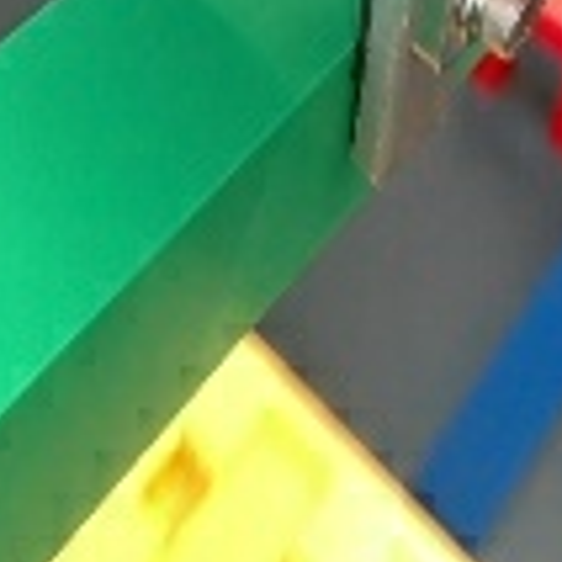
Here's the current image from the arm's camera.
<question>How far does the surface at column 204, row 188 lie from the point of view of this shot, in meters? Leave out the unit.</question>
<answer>0.126</answer>
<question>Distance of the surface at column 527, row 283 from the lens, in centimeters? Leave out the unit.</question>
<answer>49.0</answer>
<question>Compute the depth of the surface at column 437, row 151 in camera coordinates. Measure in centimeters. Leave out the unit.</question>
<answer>52.9</answer>
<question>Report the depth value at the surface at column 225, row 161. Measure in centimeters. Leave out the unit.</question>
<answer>12.9</answer>
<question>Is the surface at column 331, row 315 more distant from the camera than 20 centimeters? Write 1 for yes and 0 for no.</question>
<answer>1</answer>
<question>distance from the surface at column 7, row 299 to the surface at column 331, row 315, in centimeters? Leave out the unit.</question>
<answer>36.8</answer>
